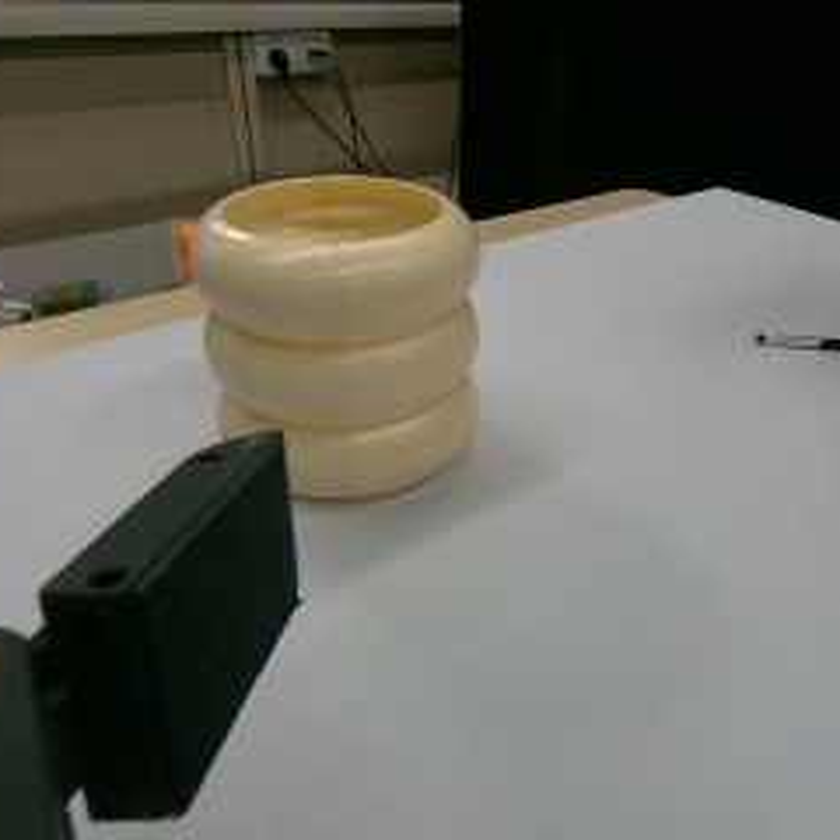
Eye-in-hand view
Operator: The ribbed cream holder: how wide? Measure in cm. Answer in a sentence.
Robot: It's about 10 centimeters across.
Operator: Need depth of the ribbed cream holder from the camera. Measure in cm. Tell me briefly.
Robot: 24 centimeters or so.
